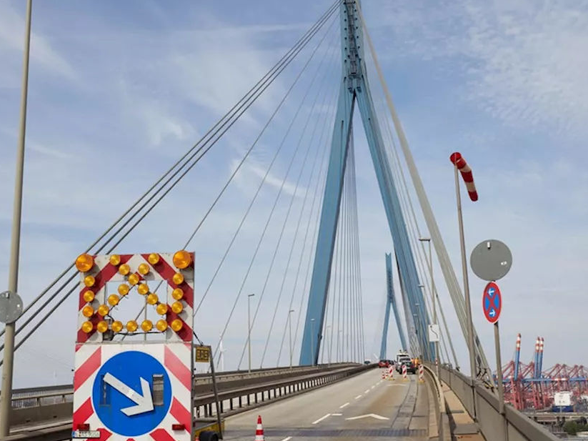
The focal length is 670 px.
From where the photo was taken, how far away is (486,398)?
1157cm

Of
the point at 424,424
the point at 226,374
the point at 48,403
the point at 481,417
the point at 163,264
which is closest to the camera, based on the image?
the point at 163,264

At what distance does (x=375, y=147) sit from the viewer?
44.9m

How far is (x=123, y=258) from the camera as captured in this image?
36.9 feet

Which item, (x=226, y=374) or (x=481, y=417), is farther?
(x=226, y=374)

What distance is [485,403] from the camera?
41.3 feet

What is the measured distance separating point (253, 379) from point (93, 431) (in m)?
31.0

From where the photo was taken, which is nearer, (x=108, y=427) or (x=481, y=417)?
(x=108, y=427)

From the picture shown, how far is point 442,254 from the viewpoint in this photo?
24868 mm

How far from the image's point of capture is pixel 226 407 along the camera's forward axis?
28947 mm

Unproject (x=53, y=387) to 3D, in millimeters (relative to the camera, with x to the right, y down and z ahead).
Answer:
(-9981, 6935, 27560)

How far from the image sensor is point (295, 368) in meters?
69.8

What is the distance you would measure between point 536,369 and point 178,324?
66071 mm

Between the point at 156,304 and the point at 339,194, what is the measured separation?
36.9 m

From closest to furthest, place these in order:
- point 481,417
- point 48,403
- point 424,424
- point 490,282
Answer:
point 490,282 → point 481,417 → point 424,424 → point 48,403

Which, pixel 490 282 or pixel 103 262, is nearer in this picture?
pixel 490 282

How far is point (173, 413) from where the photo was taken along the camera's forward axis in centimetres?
1078

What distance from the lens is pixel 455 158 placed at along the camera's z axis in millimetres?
10786

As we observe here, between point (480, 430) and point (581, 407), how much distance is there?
18.3 metres

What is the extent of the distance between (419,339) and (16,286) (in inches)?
2376

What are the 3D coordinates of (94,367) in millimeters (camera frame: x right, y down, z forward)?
(-3277, 2410, 10932)

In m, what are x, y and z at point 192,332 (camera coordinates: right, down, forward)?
(-1.68, 1.86, 11.01)

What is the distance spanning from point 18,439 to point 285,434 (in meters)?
8.25
